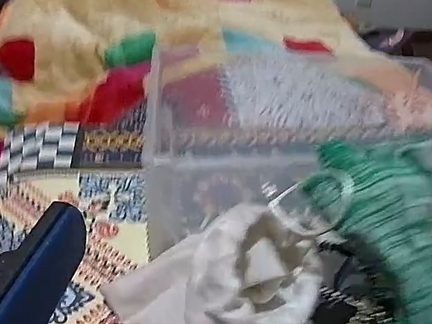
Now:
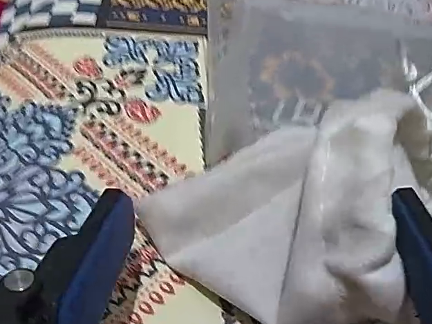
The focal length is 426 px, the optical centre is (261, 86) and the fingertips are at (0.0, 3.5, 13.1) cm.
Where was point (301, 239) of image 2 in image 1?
[189, 296]
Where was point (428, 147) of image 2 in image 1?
[289, 238]
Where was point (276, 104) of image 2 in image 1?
[204, 217]
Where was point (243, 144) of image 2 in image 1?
[169, 247]
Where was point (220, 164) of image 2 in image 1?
[153, 260]
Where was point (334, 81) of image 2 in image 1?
[251, 193]
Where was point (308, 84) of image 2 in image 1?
[229, 199]
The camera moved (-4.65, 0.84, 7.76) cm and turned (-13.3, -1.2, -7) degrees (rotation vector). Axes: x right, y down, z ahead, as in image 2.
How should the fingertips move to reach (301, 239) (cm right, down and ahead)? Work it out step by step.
Same point in image 1: (189, 296)
Lens distortion: too large to triangulate
Estimated depth ≈ 10.5 cm
Right of the camera ≈ 1.0 cm
Down from the camera ≈ 4.0 cm
Offset = (right, down, depth) − fingertips = (1.0, 4.0, 10.5) − (0.0, 3.5, 13.1) = (1.0, 0.5, -2.6) cm
Would the fingertips close on that exact spot? maybe
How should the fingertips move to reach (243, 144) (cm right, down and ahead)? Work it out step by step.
Same point in image 1: (169, 247)
Lens distortion: too large to triangulate
Estimated depth ≈ 17.1 cm
Right of the camera = (x − centre x) × depth / focal length = (243 − 261) × 17.1 / 426 = -0.7 cm
Down from the camera = (y − centre y) × depth / focal length = (144 − 86) × 17.1 / 426 = 2.3 cm
Offset = (right, down, depth) − fingertips = (-0.7, 2.3, 17.1) − (0.0, 3.5, 13.1) = (-0.7, -1.2, 4.0) cm
Would the fingertips close on that exact spot? no
